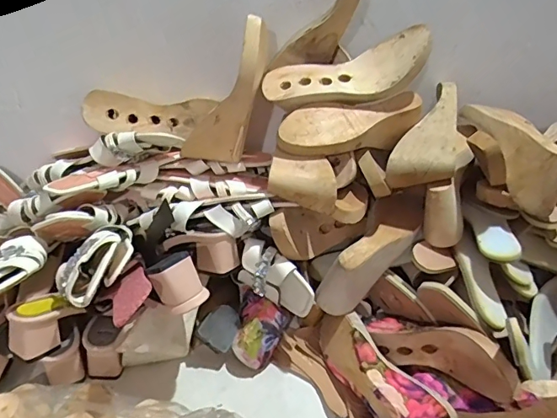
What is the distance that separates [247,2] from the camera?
70.0cm

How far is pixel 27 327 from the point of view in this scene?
1.933ft

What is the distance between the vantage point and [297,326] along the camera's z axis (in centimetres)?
75.9

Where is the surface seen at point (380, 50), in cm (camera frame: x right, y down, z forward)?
(14.7, -22.8, 67.3)

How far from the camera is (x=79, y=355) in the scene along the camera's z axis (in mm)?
651

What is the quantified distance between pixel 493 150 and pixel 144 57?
55.3 centimetres

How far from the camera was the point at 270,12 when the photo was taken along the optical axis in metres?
0.699

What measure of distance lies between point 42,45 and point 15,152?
0.602ft

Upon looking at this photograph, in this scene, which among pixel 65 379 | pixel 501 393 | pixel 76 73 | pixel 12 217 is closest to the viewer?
pixel 501 393

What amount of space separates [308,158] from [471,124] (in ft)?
0.940

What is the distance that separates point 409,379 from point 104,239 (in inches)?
17.58

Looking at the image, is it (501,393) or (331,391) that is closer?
(501,393)

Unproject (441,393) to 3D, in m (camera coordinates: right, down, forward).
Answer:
(0.218, 0.247, 0.627)

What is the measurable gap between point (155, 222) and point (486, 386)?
1.606 feet

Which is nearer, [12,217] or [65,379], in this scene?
[65,379]

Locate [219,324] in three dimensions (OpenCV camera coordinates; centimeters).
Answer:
(-8.6, 16.8, 68.5)

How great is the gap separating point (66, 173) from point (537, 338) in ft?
2.482

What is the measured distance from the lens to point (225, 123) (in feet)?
2.199

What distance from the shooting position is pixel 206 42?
748 millimetres

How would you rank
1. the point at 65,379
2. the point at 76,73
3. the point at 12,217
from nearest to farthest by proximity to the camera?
1. the point at 65,379
2. the point at 12,217
3. the point at 76,73

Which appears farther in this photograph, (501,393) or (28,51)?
(28,51)

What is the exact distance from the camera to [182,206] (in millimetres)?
665

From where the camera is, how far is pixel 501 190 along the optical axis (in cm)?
66.0
